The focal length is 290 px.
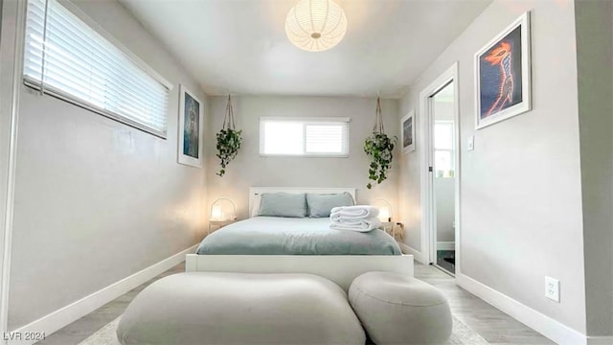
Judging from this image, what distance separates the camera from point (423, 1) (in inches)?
87.4

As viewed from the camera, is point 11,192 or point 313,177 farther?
point 313,177

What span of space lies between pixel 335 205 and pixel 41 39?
3057 millimetres

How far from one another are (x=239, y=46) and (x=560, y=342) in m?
3.34

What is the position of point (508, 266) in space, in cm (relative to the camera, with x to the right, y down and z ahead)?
(144, 67, 205)

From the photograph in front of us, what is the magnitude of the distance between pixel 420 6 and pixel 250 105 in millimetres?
2873

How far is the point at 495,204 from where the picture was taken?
2201 mm

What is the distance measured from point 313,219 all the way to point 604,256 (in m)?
2.32

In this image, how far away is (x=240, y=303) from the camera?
1.47 meters

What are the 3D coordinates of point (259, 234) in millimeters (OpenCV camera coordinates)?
(-360, 469, 2174)

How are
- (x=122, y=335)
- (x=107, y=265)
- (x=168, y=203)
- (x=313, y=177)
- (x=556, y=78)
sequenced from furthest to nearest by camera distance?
(x=313, y=177) → (x=168, y=203) → (x=107, y=265) → (x=556, y=78) → (x=122, y=335)

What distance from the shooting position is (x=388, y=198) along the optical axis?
446 cm

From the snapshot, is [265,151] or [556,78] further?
[265,151]

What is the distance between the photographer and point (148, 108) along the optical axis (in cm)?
275

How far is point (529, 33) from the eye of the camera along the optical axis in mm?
1871

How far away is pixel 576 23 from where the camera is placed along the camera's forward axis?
1.57m

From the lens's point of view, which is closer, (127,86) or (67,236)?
(67,236)

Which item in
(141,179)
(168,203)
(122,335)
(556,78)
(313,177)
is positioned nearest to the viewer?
(122,335)

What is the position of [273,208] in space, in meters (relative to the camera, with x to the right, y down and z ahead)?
(-0.43, 0.47, 3.73)

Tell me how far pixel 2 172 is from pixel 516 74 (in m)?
3.08

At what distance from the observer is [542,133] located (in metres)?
1.77

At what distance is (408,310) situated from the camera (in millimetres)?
1453

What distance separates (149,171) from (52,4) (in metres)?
1.45
